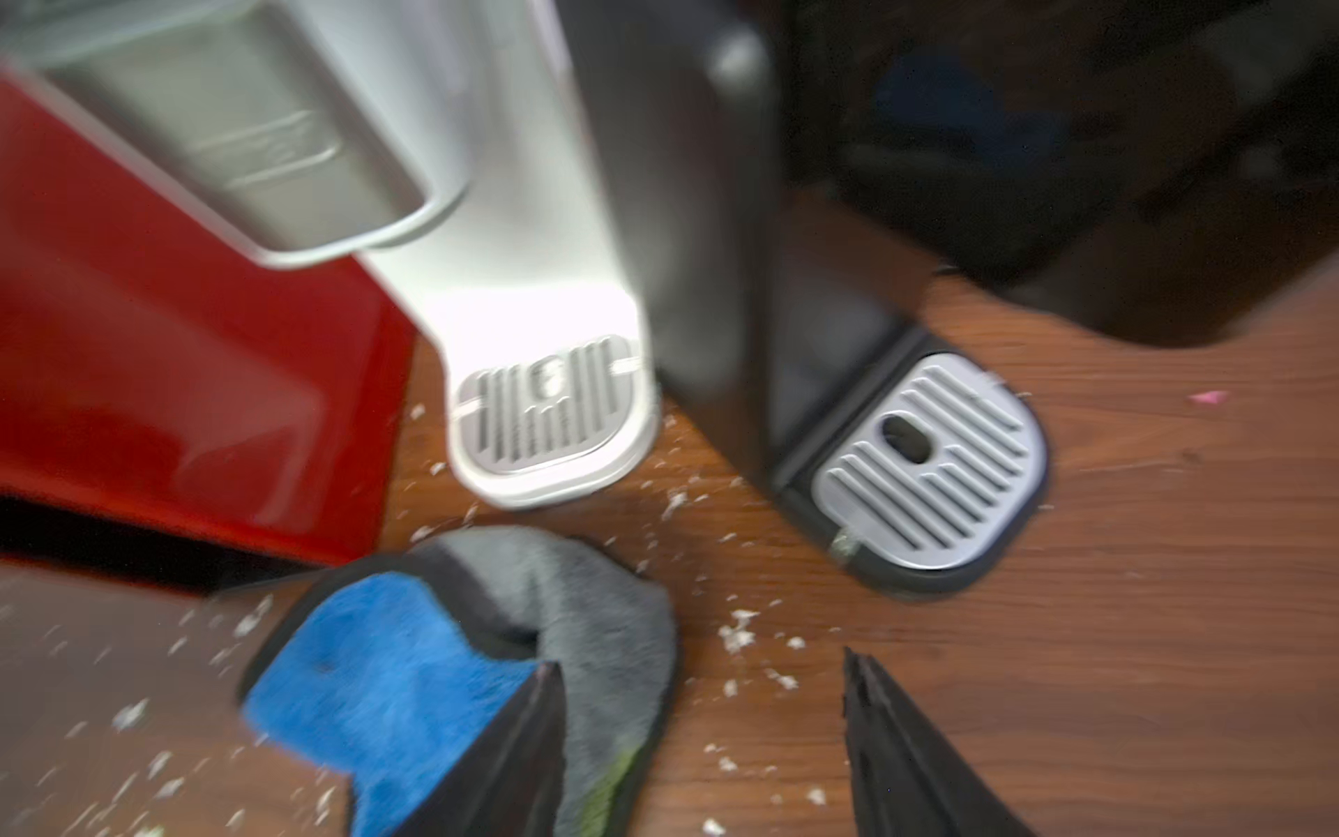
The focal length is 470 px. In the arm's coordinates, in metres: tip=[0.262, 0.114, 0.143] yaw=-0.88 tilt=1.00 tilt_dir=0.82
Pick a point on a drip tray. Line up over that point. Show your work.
Drip tray: at (923, 486)
Where the gripper would land: (744, 703)
Offset right in the image ≈ 0.084 m
Offset up in the image ≈ 0.078 m
Image right, in the arm's axes = (cos(yaw), sin(yaw)) = (cos(-0.88), sin(-0.88)) = (0.637, -0.771)
Image up, in the arm's axes = (-sin(yaw), cos(yaw)) = (0.771, 0.637)
Move = offset right × image right + offset up × image up = 0.084 × (0.637, -0.771) + 0.078 × (0.771, 0.637) = (0.114, -0.015) m
Target = tip + move = (0.262, 0.114) + (0.114, -0.015) = (0.376, 0.099) m
Distance to move = √(0.114² + (-0.015)²) = 0.115 m
Lined up before moving (within 0.02 m)? 0.115 ≥ 0.02, so no
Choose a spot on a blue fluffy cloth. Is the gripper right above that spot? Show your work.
Blue fluffy cloth: at (379, 692)
Where the gripper would land: (744, 703)
Offset right in the image ≈ -0.134 m
Offset up in the image ≈ 0.000 m
Image right, in the arm's axes = (cos(yaw), sin(yaw)) = (cos(-0.88), sin(-0.88)) = (0.637, -0.771)
Image up, in the arm's axes = (-sin(yaw), cos(yaw)) = (0.771, 0.637)
Move = offset right × image right + offset up × image up = -0.134 × (0.637, -0.771) + 0.000 × (0.771, 0.637) = (-0.085, 0.103) m
Target = tip + move = (0.262, 0.114) + (-0.085, 0.103) = (0.177, 0.217) m
Distance to move = √((-0.085)² + 0.103²) = 0.134 m
Lined up (within 0.02 m)? 0.134 ≥ 0.02, so no
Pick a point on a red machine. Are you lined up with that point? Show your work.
Red machine: at (202, 379)
Where the gripper would land: (744, 703)
Offset right in the image ≈ -0.212 m
Offset up in the image ≈ 0.106 m
Image right, in the arm's axes = (cos(yaw), sin(yaw)) = (cos(-0.88), sin(-0.88)) = (0.637, -0.771)
Image up, in the arm's axes = (-sin(yaw), cos(yaw)) = (0.771, 0.637)
Move = offset right × image right + offset up × image up = -0.212 × (0.637, -0.771) + 0.106 × (0.771, 0.637) = (-0.053, 0.231) m
Target = tip + move = (0.262, 0.114) + (-0.053, 0.231) = (0.209, 0.345) m
Distance to move = √((-0.053)² + 0.231²) = 0.237 m
Lined up (within 0.02 m)? 0.237 ≥ 0.02, so no
